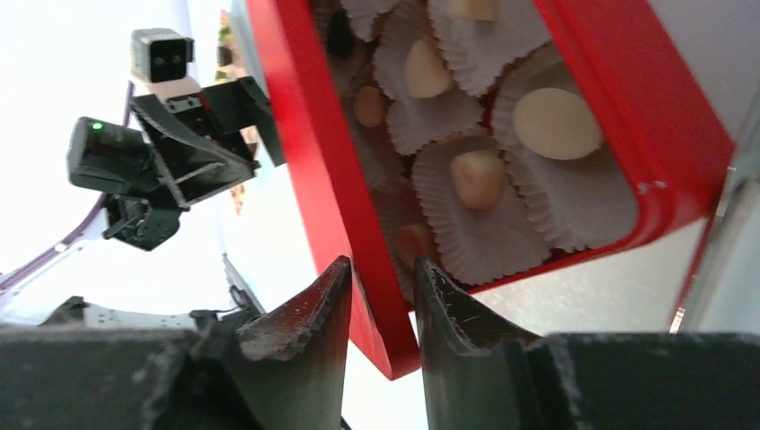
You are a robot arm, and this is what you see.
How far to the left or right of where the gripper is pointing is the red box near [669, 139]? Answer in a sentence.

Centering the tool tip on the red box near [669, 139] calls for a sideways translation of 7.8 centimeters right.

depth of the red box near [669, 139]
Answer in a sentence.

Seen from the camera, the red box near [669, 139] lies at a depth of 10.4 centimeters.

